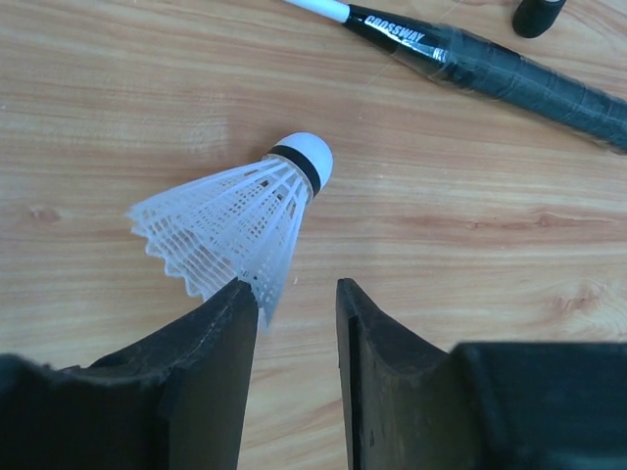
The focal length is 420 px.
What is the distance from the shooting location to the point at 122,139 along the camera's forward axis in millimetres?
160

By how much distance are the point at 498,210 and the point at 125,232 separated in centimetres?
19.6

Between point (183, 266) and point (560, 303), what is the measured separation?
0.244 meters

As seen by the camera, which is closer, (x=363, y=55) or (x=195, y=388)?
(x=195, y=388)

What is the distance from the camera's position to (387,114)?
205 millimetres

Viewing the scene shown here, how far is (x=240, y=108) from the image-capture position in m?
0.176

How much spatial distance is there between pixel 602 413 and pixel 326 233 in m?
0.169

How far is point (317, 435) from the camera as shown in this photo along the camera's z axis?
0.211 metres

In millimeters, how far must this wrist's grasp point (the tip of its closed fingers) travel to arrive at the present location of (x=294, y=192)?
34

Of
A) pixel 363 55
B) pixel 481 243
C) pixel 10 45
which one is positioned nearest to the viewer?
pixel 10 45

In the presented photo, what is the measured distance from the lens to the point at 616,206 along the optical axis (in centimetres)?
28.5

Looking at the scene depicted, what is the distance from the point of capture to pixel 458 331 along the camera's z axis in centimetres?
24.0

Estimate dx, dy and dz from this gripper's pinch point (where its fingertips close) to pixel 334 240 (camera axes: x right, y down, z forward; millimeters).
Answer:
(16, -15, 52)

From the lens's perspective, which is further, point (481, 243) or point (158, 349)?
point (481, 243)

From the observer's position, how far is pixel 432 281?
8.99 inches

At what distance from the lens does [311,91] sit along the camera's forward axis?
0.188 metres

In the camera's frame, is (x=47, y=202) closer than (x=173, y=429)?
No

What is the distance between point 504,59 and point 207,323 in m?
0.189

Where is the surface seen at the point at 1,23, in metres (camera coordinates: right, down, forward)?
(-0.106, -0.072, 0.141)

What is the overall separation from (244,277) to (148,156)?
0.064m

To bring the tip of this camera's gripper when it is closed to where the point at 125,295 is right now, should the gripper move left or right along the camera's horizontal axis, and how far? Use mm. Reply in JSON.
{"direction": "left", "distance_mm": 68}

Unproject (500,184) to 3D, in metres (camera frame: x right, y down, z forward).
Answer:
(0.107, -0.029, 0.240)

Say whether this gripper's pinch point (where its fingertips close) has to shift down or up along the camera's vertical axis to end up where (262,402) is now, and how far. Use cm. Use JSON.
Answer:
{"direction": "down", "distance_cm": 6.1}

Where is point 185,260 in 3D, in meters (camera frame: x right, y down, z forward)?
(-0.046, 0.009, 0.150)

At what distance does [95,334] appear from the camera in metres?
0.164

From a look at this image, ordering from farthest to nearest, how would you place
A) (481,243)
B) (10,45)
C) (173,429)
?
1. (481,243)
2. (10,45)
3. (173,429)

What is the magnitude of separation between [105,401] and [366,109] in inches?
7.06
